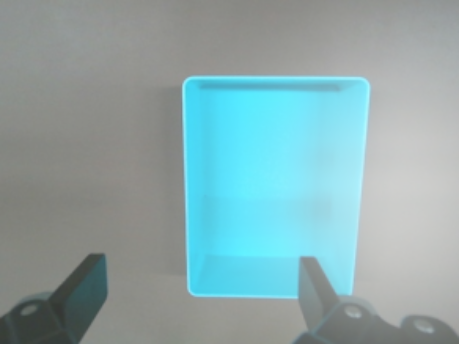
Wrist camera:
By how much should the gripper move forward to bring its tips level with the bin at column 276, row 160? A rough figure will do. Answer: 371 millimetres
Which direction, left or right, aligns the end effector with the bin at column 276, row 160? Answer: Right
